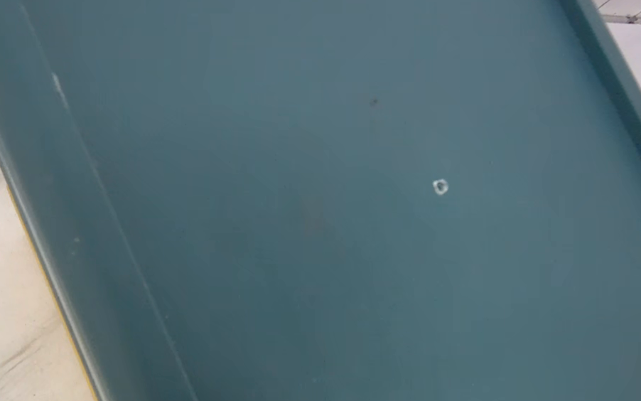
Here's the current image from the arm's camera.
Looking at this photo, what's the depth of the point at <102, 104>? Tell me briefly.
3.9 in.

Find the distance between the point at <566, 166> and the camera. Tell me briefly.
It's roughly 6.3 in from the lens.

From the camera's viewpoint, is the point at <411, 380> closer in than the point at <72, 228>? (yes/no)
No.

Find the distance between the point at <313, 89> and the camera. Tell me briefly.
About 5.0 in.

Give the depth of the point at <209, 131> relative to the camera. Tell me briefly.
4.3 in.

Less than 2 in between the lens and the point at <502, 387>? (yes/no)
No.

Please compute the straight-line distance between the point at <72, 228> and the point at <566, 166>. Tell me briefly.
Estimated: 5.6 in.

